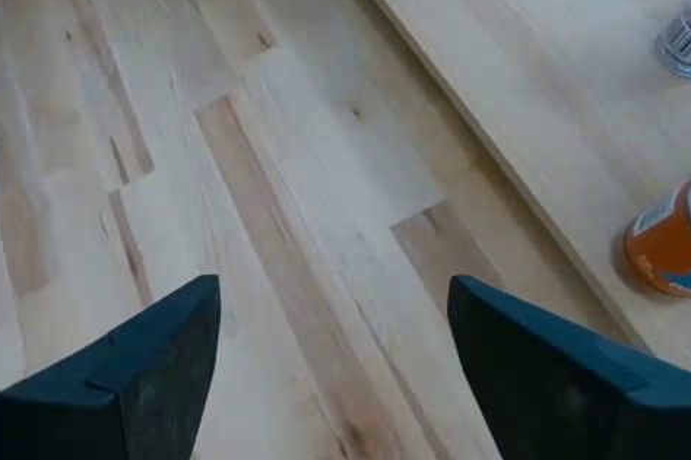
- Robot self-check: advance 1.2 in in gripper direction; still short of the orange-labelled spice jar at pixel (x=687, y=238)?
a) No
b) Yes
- b) Yes
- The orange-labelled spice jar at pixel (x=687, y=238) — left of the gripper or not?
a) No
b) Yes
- a) No
